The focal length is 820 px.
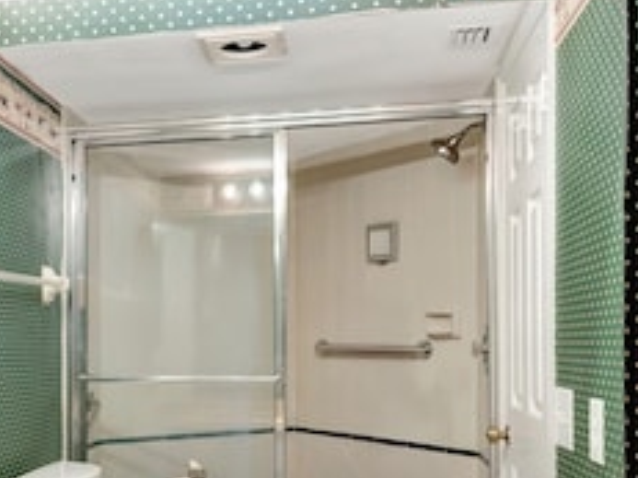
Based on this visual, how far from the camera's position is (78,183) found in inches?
66.2

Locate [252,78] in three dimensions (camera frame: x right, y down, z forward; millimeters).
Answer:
(-144, -311, 1684)

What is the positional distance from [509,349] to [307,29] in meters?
0.71

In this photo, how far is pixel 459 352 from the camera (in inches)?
63.1

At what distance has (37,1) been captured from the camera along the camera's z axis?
173 centimetres

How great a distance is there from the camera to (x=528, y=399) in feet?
5.23

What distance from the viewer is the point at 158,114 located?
5.52ft

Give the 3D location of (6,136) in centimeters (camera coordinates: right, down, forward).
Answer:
(-68, -22, 172)

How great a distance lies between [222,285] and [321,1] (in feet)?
1.89

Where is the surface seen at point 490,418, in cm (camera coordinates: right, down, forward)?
(30, 34, 158)

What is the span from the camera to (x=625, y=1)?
162cm

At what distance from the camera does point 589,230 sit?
1.57 metres

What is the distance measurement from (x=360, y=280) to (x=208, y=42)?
0.56 meters

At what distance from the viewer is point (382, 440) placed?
1.60 metres

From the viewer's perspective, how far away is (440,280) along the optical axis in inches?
63.6

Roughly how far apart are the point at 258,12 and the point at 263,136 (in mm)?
242

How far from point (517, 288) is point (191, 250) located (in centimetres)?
61

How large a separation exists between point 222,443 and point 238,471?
0.06 meters
